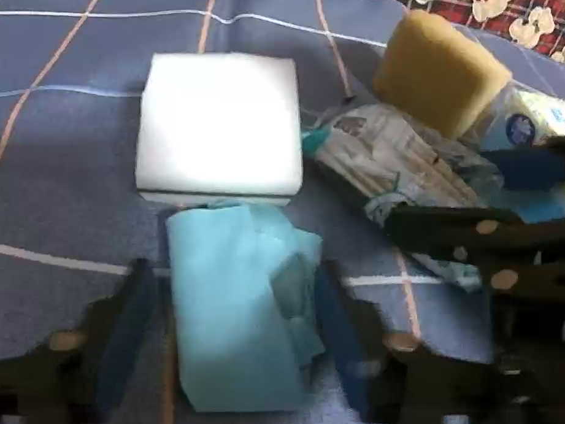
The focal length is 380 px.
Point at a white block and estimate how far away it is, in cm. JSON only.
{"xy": [219, 124], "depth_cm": 12.8}
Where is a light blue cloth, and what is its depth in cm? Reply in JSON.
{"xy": [243, 268], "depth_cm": 11.9}
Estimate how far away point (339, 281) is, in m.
0.10
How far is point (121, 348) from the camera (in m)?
0.08
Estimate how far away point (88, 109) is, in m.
0.17
